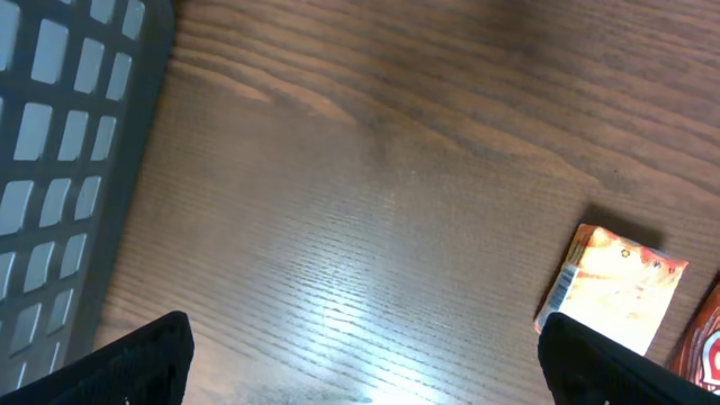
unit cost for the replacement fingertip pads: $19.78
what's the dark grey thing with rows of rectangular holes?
a plastic basket or crate
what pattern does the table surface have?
brown wood grain
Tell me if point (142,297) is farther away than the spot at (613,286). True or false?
True.
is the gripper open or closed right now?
The gripper is open, with a wide gap between its two black fingers.
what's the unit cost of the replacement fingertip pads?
The replacement fingertip pads cost $19.78 per unit.
